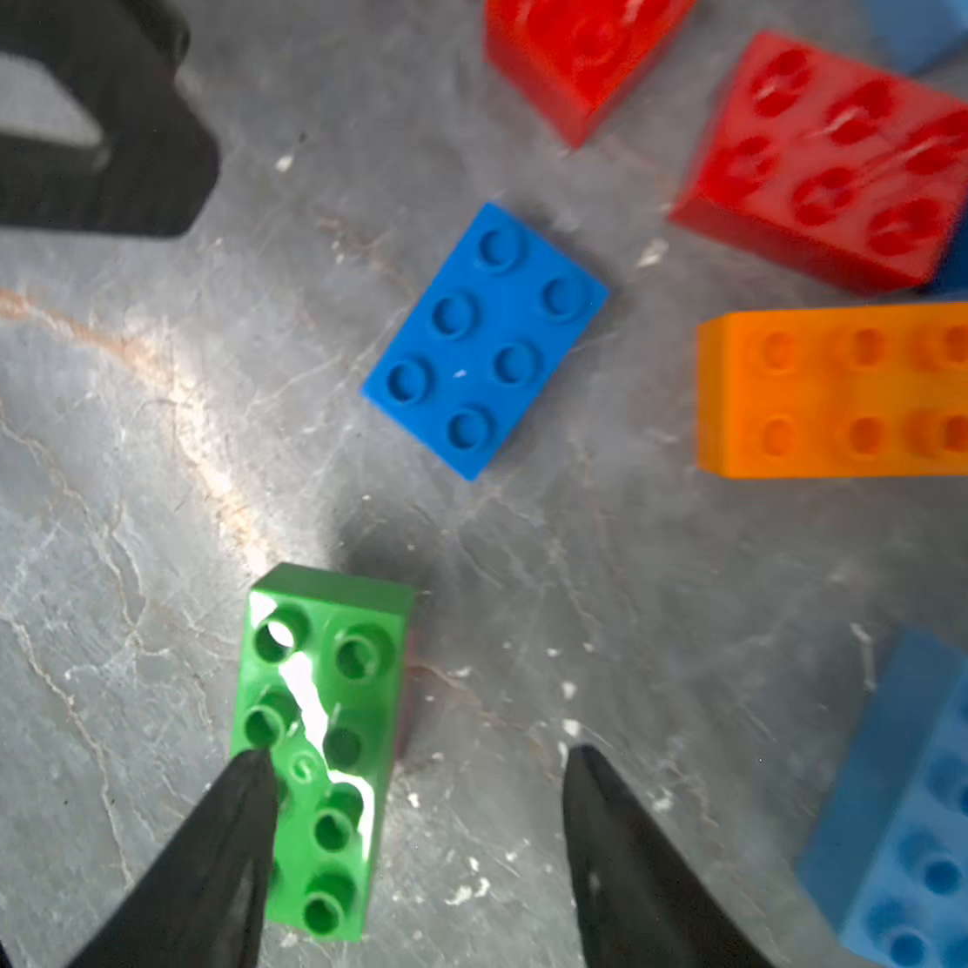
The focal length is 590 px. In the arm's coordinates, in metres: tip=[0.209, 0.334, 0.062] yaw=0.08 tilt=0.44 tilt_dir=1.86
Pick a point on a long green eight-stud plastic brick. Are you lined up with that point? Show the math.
Long green eight-stud plastic brick: at (355, 701)
Spot straight below the gripper: (440, 648)
Error right in the picture ~ -0.015 m
Error up in the picture ~ 0.003 m
Picture right, in the arm's axes = (cos(yaw), sin(yaw)) = (cos(0.08), sin(0.08)) = (0.997, 0.080)
Picture up, in the arm's axes = (-sin(yaw), cos(yaw)) = (-0.080, 0.997)
Move = error right * picture right + error up * picture up = -0.015 * (0.997, 0.080) + 0.003 * (-0.080, 0.997) = (-0.015, 0.002) m
New position = tip + move = (0.209, 0.334) + (-0.015, 0.002) = (0.194, 0.336) m
Length of the move = sqrt((-0.015)**2 + 0.002**2) = 0.015 m
Lined up (within 0.02 m)? 0.015 < 0.02, so yes
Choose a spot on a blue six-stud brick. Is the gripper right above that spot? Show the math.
Blue six-stud brick: at (485, 339)
Spot straight below the gripper: (440, 648)
Error right in the picture ~ 0.010 m
Error up in the picture ~ 0.070 m
Picture right, in the arm's axes = (cos(yaw), sin(yaw)) = (cos(0.08), sin(0.08)) = (0.997, 0.080)
Picture up, in the arm's axes = (-sin(yaw), cos(yaw)) = (-0.080, 0.997)
Move = error right * picture right + error up * picture up = 0.010 * (0.997, 0.080) + 0.070 * (-0.080, 0.997) = (0.004, 0.071) m
New position = tip + move = (0.209, 0.334) + (0.004, 0.071) = (0.213, 0.405) m
Length of the move = sqrt(0.004**2 + 0.071**2) = 0.071 m
Lined up (within 0.02 m)? 0.071 >= 0.02, so no
